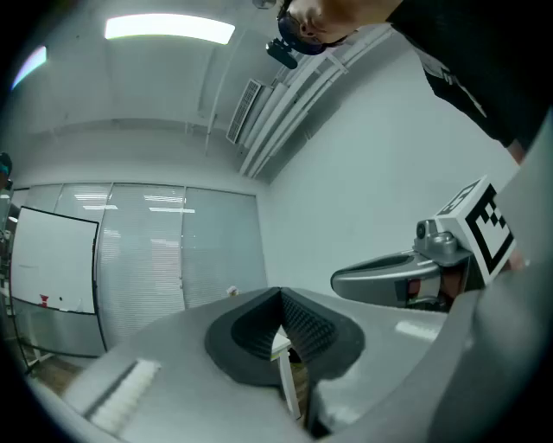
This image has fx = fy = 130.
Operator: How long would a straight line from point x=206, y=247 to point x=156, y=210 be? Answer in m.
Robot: 0.83 m or so.
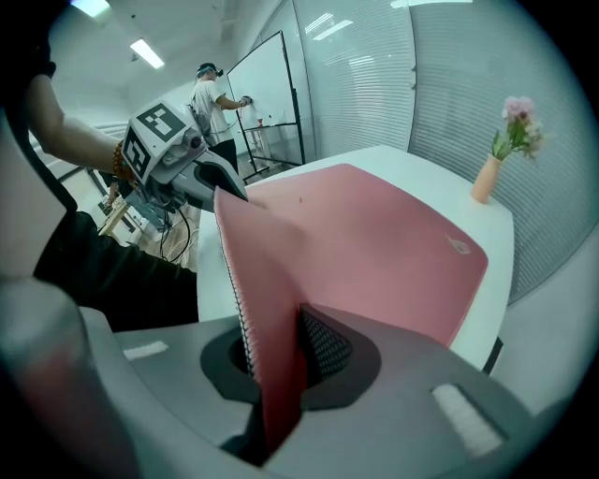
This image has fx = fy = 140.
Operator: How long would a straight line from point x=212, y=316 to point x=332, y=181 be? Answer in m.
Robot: 0.34 m or so.
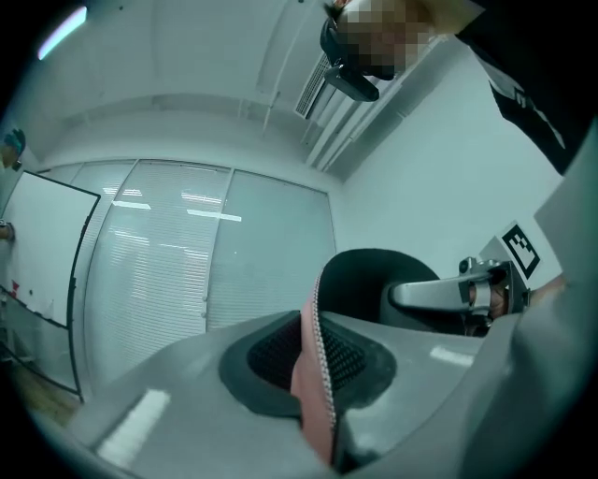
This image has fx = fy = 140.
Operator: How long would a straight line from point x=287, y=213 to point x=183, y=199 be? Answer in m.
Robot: 0.95 m or so.
